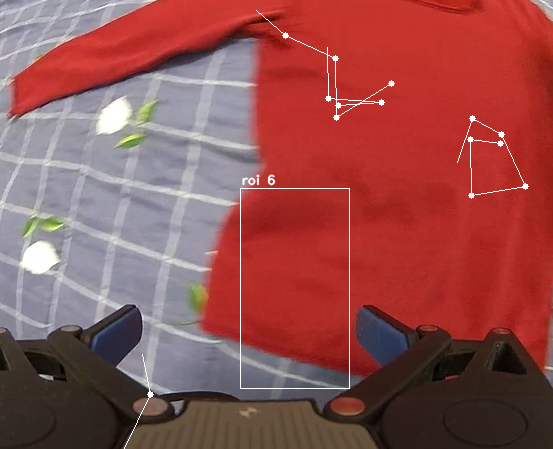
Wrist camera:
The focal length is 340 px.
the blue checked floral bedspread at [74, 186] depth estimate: 349 mm
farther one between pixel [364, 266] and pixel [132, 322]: Pixel [364, 266]
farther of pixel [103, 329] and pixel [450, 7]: Pixel [450, 7]
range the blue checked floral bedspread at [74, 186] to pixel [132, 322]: 307 mm
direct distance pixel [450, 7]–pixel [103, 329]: 496 mm
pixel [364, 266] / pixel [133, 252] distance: 232 mm
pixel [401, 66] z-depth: 325 mm
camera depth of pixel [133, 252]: 331 mm
